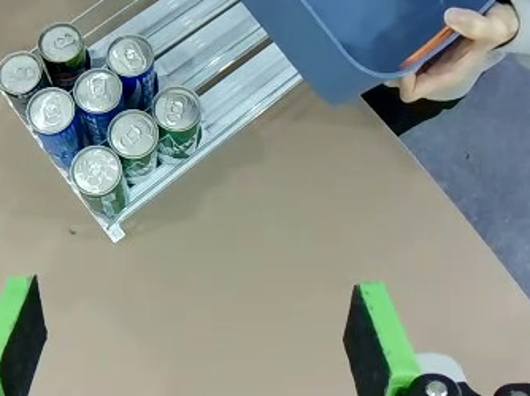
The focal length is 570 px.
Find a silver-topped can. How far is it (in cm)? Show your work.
Position in the image: (134, 132)
Opposite edges: (117, 153), (157, 134)
Size in pixels = √((157 - 117)² + (153 - 134)²) = 44 px
Physical size ≈ 4.5 cm
Depth = focal length · physical size / size in pixels = 570 · 4.5 / 44 = 58.3 cm
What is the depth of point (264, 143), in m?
0.725
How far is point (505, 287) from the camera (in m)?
0.677
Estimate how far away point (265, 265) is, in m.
0.678
